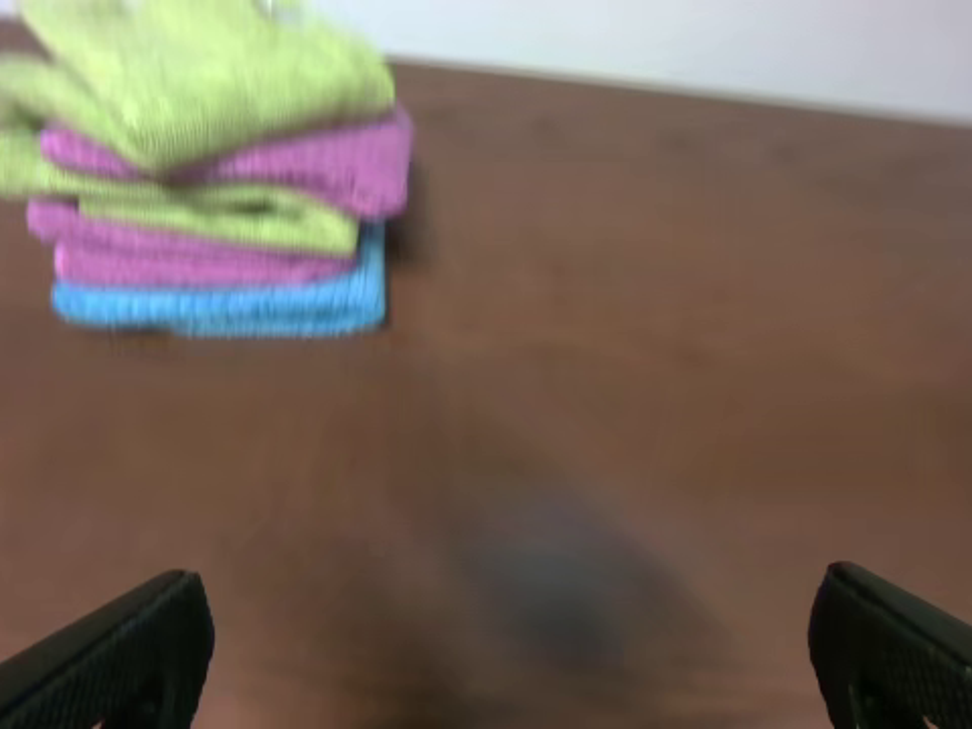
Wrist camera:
End effector frame, image vertical: up or down toward the cloth at (177, 79)? up
In which lateral direction, left or right, does the cloth at (177, 79) sit relative to the gripper? left
Guess how far the cloth at (177, 79) is from the lens. 27.8 cm
